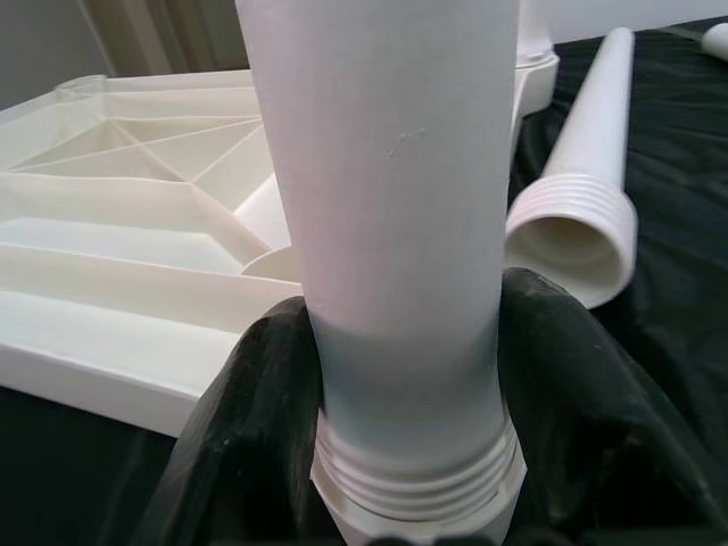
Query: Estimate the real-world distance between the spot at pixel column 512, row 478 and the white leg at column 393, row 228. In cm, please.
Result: 6.1 centimetres.
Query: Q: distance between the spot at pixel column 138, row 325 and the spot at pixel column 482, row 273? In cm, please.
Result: 13.3 centimetres.
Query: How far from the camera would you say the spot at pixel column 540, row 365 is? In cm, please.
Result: 6.5 centimetres.
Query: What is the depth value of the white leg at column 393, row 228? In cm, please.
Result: 6.4 centimetres.
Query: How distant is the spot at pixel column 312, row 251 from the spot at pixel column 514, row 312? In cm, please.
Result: 3.4 centimetres.
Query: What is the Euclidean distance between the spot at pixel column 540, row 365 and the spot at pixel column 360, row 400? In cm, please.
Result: 3.2 centimetres.
